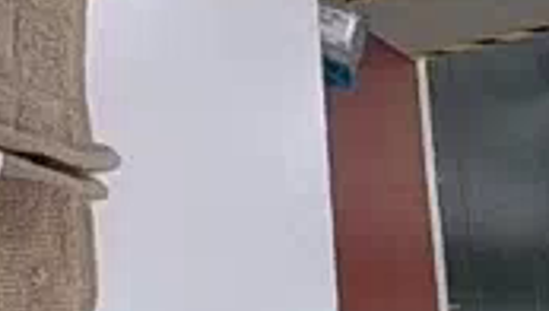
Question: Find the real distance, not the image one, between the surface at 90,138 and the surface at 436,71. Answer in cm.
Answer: 316.9

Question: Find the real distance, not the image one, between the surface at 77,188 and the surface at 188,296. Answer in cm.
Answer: 9.5

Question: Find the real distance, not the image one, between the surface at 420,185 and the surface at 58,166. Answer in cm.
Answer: 277.3

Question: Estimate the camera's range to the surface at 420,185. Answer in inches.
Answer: 115.5

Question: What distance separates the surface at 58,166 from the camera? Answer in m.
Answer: 0.240

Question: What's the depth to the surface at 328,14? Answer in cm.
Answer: 213.1

